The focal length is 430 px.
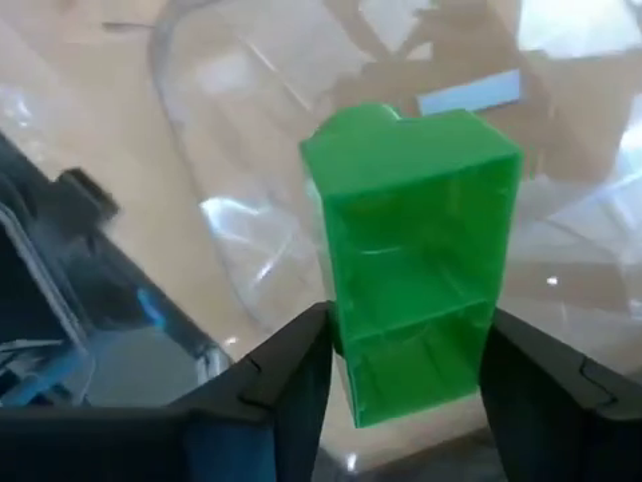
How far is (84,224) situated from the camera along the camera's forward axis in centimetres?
21.5

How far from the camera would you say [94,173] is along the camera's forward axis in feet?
0.67

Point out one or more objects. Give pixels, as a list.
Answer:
- green block (408, 255)

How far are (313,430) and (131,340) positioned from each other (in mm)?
195

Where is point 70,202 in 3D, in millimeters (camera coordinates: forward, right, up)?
(211, -116, 18)

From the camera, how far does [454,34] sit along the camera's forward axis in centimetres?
13.5

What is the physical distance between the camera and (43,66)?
186 mm

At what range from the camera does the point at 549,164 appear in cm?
14.3

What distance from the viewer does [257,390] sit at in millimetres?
63

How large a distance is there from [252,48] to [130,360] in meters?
0.19

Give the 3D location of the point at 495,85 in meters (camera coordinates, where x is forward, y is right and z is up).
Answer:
(0.137, 0.058, 0.052)

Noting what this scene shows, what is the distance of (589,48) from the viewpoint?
0.12 meters

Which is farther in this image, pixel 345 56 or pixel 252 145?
pixel 252 145

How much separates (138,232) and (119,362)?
9.2 cm

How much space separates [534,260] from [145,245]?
0.17 m

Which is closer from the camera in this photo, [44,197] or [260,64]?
[260,64]

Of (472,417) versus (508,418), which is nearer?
(508,418)

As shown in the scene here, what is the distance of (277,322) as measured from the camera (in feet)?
0.70
